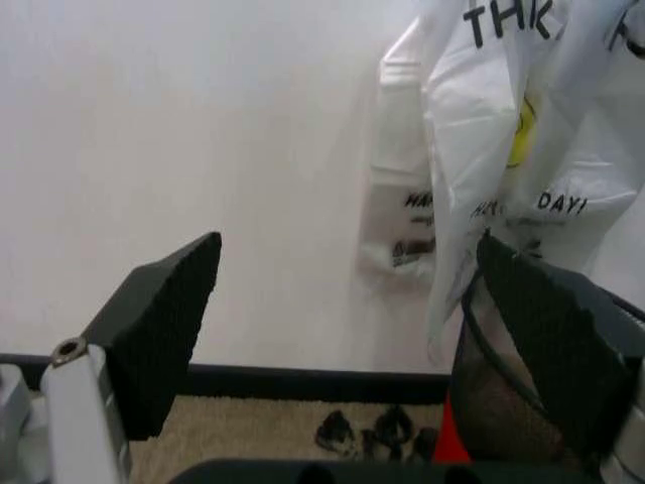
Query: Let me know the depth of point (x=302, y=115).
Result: 39.7 centimeters
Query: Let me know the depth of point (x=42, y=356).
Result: 53.3 centimeters
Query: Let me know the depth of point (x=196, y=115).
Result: 39.2 centimeters
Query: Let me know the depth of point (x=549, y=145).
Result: 38.9 centimeters
